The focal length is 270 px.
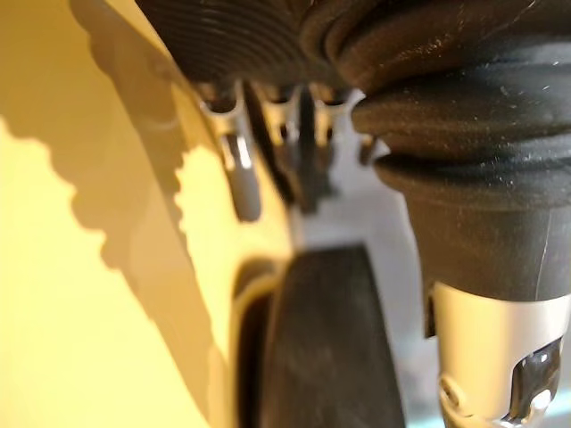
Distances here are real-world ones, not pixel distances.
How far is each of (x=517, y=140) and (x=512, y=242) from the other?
0.058 feet

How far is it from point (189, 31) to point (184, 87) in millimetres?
23

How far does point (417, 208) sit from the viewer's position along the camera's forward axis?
57 millimetres

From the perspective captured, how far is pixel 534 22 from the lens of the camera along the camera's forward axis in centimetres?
4.0

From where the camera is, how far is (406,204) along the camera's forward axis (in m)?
0.06

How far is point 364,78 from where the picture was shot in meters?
0.06

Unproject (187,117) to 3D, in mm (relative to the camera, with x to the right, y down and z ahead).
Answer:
(-29, -29, 74)

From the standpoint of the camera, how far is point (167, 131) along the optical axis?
0.205ft

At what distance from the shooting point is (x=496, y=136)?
45 mm

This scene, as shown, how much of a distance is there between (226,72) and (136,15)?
0.03 metres

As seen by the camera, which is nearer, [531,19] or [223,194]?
[531,19]

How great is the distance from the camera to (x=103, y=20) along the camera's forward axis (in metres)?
0.07

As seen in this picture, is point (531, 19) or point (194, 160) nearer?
point (531, 19)

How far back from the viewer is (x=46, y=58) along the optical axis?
4.3 cm

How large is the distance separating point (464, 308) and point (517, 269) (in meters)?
0.01

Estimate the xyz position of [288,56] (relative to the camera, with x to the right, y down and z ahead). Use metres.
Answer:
(-0.002, -0.050, 0.082)

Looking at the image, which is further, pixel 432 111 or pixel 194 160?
pixel 194 160

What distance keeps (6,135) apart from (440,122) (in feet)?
0.22

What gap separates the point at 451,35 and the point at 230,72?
7.0 cm

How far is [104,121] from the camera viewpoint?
0.164 feet

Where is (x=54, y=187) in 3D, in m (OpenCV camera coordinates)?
(-0.037, -0.005, 0.042)
